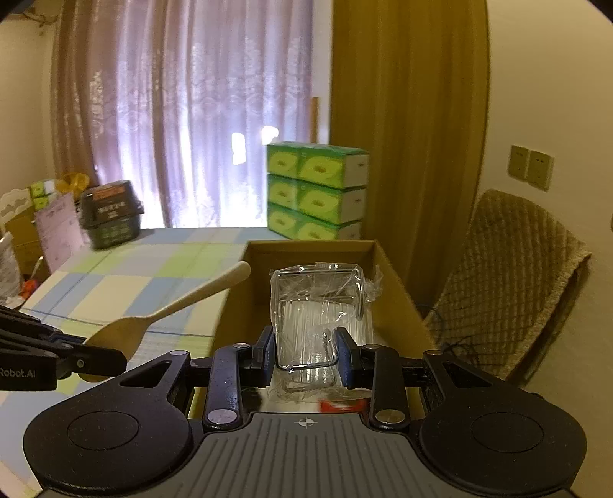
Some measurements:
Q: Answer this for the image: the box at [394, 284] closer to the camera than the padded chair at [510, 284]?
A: yes
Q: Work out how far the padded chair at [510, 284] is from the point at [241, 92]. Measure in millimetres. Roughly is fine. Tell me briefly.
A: Best guess: 1543 millimeters.
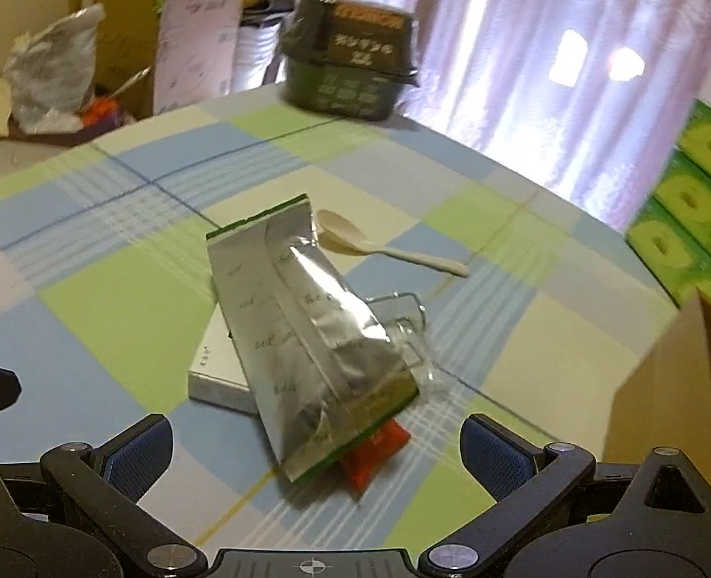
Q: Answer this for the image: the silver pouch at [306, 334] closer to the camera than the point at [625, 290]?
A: yes
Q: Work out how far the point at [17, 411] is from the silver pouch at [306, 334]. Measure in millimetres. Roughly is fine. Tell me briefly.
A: Best guess: 184 millimeters.
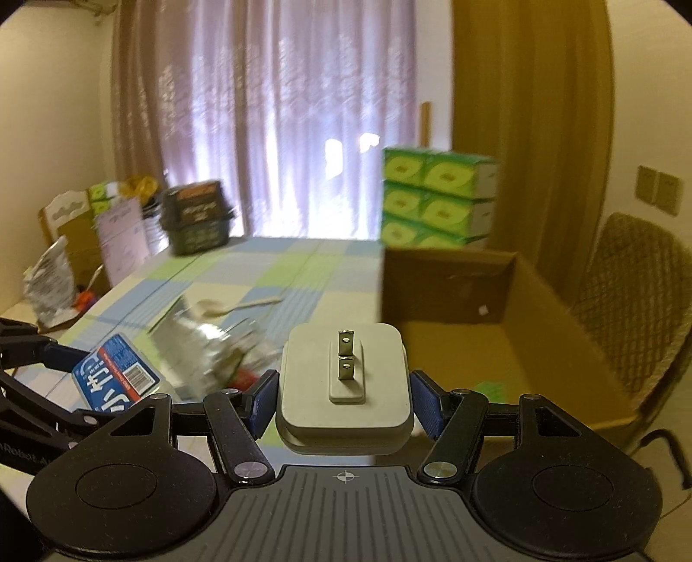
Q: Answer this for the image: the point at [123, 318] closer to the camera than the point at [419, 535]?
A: no
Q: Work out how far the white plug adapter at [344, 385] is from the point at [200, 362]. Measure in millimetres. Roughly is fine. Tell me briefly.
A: Best guess: 277 millimeters.
